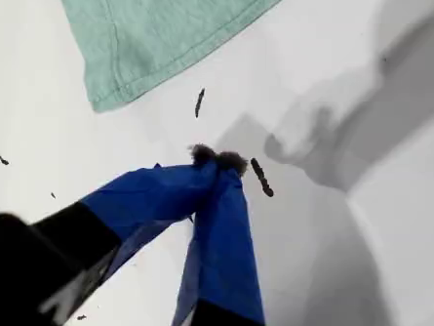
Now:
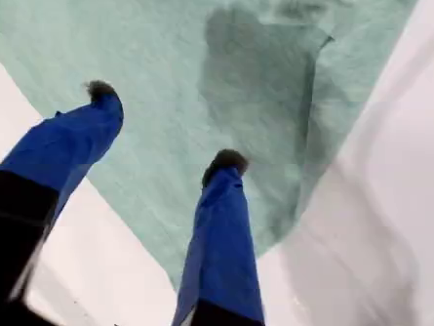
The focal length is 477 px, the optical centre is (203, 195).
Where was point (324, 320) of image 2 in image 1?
[272, 249]
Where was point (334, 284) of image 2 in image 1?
[312, 192]
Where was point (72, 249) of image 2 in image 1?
out of view
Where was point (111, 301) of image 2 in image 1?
[2, 128]
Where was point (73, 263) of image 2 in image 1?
out of view
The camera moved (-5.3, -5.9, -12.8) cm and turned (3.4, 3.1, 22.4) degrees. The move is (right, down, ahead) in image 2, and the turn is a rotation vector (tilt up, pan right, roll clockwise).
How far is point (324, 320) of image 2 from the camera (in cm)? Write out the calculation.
Match in image 1: (272, 249)
Lens distortion: small
Corrected for the turn = (272, 249) rotated by (-3.4, -3.1, -22.4) degrees = (268, 251)
Parallax in y = 251 - 320 = -69 px
Pixels from centre = 251 - 195 = 56 px
Depth = (focal length * move down - pixels from centre * move ahead) / parallax = (477 * (-5.9) - 56 * (-12.8)) / (-69) = (-2814.3 - (-716.8)) / (-69) = -2097.5 / (-69) = 30.4 cm
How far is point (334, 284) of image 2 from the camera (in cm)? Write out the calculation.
Match in image 1: (312, 192)
Lens distortion: small
Corrected for the turn = (312, 192) rotated by (-3.4, -3.1, -22.4) degrees = (282, 184)
Parallax in y = 184 - 284 = -100 px
Pixels from centre = 184 - 195 = -11 px
Depth = (focal length * move down - pixels from centre * move ahead) / parallax = (477 * (-5.9) - (-11) * (-12.8)) / (-100) = (-2814.3 - 140.8) / (-100) = -2955.1 / (-100) = 29.6 cm
